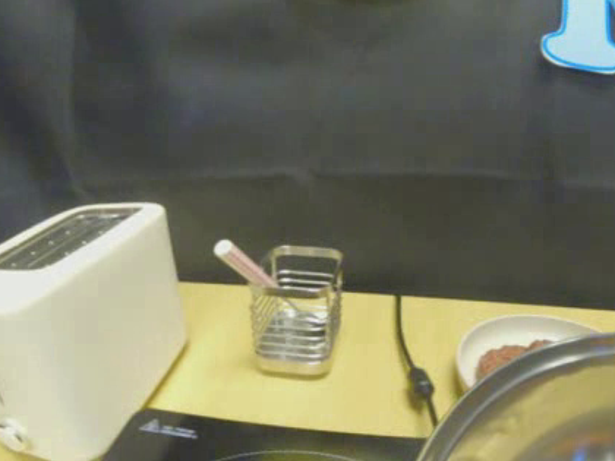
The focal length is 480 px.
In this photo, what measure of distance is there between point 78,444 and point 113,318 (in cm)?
12.2

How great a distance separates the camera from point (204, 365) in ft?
1.518

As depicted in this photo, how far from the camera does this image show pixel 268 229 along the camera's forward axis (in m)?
0.637

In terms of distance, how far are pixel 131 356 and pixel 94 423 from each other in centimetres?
8.1

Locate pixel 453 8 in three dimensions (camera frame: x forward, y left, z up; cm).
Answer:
(51.9, -17.2, 33.4)

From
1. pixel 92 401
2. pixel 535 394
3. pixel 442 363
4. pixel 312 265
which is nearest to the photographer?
pixel 535 394

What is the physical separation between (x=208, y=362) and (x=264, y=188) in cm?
27.2

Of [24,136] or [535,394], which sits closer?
[535,394]

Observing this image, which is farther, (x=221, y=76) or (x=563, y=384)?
(x=221, y=76)

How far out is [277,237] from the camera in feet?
2.097

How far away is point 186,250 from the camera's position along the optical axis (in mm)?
666

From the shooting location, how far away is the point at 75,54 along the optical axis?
1.970ft

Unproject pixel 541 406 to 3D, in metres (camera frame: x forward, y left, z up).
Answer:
(0.192, -0.114, -0.094)

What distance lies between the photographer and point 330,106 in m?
0.578

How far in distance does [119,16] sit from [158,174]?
0.936 ft

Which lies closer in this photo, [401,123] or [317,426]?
[317,426]

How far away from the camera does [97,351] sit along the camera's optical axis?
336 mm

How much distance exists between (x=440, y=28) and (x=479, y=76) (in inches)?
3.42

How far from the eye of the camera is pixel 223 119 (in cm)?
60.3

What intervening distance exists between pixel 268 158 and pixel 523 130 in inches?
12.99

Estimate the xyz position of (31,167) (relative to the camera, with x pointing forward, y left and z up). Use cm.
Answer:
(65.8, 44.3, 13.6)

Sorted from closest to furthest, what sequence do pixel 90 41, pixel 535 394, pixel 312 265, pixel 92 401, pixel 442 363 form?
pixel 535 394 < pixel 92 401 < pixel 442 363 < pixel 312 265 < pixel 90 41

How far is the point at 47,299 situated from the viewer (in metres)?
0.285
